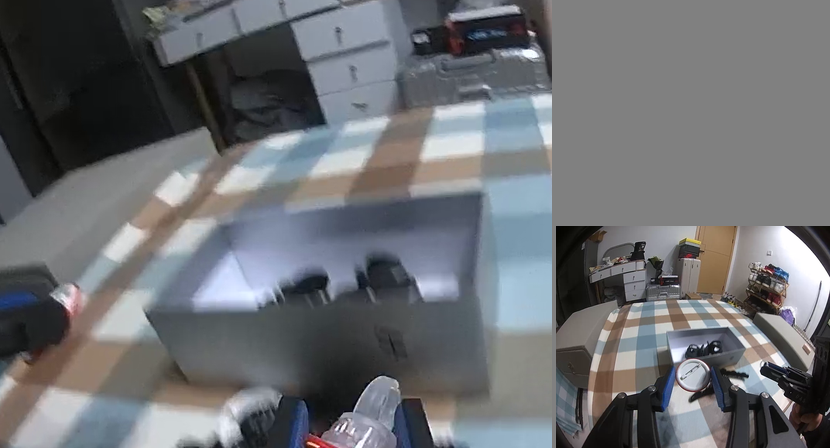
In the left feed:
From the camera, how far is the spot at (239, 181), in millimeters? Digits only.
601
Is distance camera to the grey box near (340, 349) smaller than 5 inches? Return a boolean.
false
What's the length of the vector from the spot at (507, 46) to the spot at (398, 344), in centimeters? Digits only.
134.4
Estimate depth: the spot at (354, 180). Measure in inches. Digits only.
18.9
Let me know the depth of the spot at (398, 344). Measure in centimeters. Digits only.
20.0
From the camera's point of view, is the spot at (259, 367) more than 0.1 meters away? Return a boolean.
true
